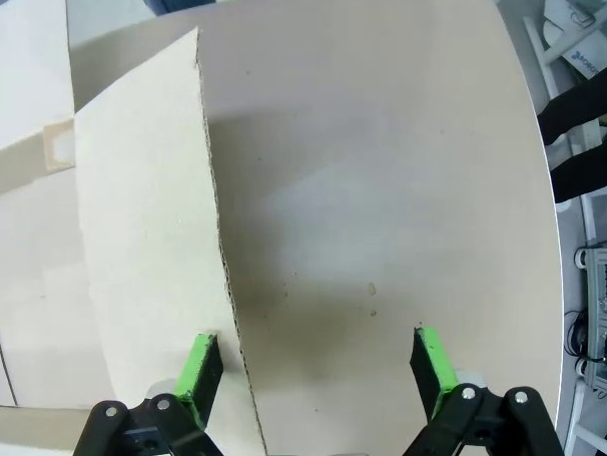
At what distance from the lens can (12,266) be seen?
30.3cm

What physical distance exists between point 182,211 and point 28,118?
18.4cm

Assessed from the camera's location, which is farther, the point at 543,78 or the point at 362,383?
the point at 543,78

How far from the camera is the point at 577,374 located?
104.5 centimetres

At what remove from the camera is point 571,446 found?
102.9 centimetres

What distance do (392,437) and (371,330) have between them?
11.6 centimetres

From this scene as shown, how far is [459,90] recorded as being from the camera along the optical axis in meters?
0.325

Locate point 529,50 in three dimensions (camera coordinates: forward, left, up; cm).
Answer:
(113.5, -90.1, 71.4)

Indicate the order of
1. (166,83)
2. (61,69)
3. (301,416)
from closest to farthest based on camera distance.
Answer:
(166,83), (61,69), (301,416)

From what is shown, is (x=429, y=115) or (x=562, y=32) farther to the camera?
(x=562, y=32)

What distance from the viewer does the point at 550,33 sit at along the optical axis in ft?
3.572

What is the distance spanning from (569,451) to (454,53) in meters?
1.644

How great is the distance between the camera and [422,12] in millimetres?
329

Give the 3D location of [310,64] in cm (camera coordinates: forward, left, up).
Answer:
(32.2, -0.6, 15.5)

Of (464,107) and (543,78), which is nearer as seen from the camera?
(464,107)

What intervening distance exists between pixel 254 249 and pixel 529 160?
0.291m

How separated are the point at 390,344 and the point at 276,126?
221mm

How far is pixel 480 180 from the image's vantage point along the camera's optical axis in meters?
0.321

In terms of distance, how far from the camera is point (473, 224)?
12.55 inches

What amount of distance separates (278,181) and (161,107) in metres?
0.168

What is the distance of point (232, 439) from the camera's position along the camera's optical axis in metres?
0.143

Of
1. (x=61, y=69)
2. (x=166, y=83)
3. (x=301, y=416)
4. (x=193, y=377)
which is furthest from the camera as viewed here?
(x=301, y=416)

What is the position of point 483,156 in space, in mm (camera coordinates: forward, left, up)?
(322, -176, 70)
